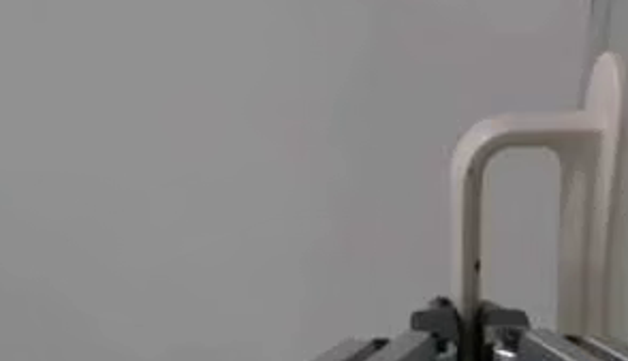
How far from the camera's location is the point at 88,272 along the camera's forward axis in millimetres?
623

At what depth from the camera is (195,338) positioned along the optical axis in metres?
0.620

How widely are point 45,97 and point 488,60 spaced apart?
13.76 inches

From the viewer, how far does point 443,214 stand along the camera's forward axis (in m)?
0.554

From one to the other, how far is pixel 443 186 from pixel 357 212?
0.072 m

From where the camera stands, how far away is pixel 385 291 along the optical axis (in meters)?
0.581

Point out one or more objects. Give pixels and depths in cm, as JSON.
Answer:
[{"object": "handle", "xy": [517, 171], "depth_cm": 53.4}]

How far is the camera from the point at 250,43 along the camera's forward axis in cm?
55.2

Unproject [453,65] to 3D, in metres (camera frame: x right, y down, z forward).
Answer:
(0.108, -0.088, 0.527)

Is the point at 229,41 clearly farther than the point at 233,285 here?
No

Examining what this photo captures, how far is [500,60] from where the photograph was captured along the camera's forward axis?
0.519m

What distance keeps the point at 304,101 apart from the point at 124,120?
144mm

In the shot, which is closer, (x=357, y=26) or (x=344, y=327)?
(x=357, y=26)

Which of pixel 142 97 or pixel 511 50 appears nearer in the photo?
pixel 511 50

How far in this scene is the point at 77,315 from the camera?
2.082 ft

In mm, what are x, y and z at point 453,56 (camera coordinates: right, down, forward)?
(108, -95, 526)

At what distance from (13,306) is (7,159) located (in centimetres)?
12.8

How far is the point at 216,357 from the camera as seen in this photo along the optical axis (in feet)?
2.037
